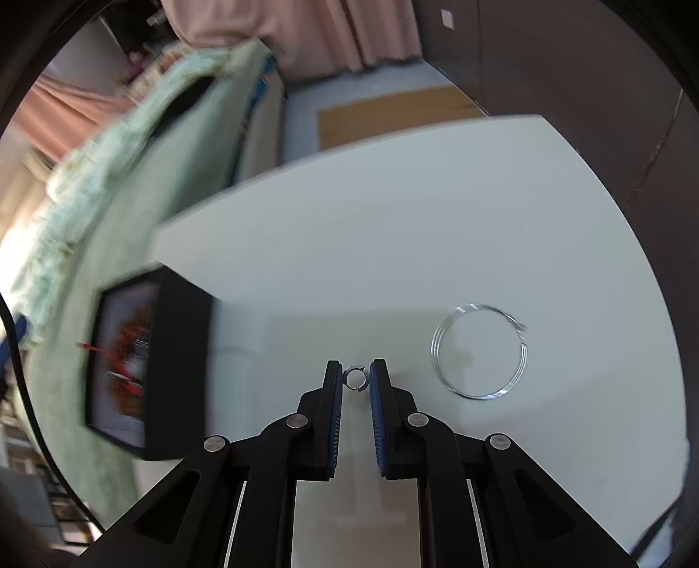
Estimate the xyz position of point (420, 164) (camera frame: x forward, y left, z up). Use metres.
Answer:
(0.188, -0.052, 0.107)

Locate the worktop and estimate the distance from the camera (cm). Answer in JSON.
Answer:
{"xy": [415, 219], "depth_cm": 17.2}

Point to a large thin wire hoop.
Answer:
(479, 351)

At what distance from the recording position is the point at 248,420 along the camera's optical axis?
0.497ft

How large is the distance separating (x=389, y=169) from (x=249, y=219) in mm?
124

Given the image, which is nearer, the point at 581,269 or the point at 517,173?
the point at 581,269

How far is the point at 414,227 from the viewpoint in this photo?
0.170 metres

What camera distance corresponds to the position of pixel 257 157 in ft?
2.078

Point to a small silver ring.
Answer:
(355,377)

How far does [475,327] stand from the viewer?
0.138m

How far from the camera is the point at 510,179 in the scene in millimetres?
162

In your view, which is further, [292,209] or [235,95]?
[235,95]

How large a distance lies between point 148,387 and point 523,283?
0.226 m

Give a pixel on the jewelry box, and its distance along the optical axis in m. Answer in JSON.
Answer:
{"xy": [175, 363], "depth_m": 0.140}

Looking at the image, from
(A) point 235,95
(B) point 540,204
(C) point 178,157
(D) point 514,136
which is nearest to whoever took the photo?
(B) point 540,204

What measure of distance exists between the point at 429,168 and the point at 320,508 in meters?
0.243

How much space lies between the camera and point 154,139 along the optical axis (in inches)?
16.91

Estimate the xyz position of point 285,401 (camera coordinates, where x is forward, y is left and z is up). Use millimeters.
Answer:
(151, 41, -61)

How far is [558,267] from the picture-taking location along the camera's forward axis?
13.3 cm

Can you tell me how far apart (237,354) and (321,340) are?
6.3cm

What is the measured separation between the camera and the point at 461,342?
0.138 metres
